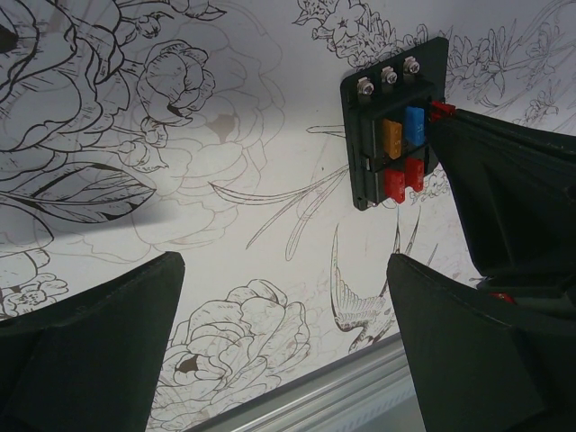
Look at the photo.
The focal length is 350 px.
Operator: What is the distance that the fingertips are from the thin red fuse at pixel x=394, y=184, in inches? Round it. Write numbers in words.
Robot: three inches
Operator: How big is the sideways gap from the hand to the blue fuse at pixel x=415, y=114, and which way, in inches? Round it. Write numbers in words.
Robot: right three inches
Operator: Find: distance between gripper tips and the fuse box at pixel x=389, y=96. Measure in inches. Round it. Write numbers in words.
Robot: four inches
Operator: Does the hand's line of travel pass the yellow fuse at pixel x=392, y=130 at a distance of 1.2 inches or less? Answer yes or no.
Robot: no
Operator: would 5.3 inches of forward travel leave the gripper short of the blue fuse at pixel x=415, y=114
Answer yes or no.
Robot: no
Operator: Still short of the yellow fuse at pixel x=392, y=130 after the jaws advance 1 inch straight ahead? Answer yes or no.
Robot: yes
